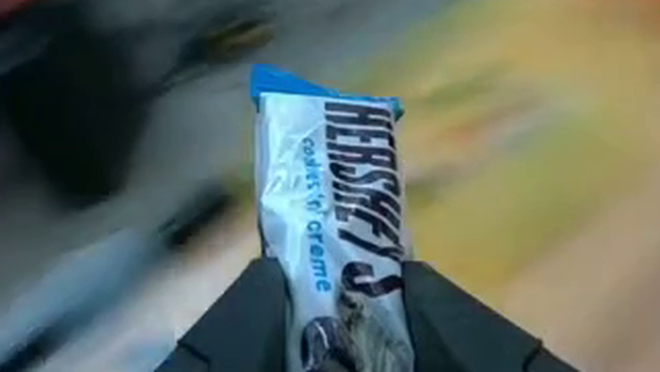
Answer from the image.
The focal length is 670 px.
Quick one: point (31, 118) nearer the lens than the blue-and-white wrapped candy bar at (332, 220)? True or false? False
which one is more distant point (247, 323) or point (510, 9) Point (510, 9)
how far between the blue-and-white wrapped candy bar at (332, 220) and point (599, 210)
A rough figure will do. 24 cm
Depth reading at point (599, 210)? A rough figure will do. 31 cm
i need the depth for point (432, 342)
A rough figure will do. 8 cm
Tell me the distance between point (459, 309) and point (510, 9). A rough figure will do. 30 cm
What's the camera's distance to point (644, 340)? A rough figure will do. 25 cm
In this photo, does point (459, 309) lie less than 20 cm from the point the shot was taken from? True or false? True
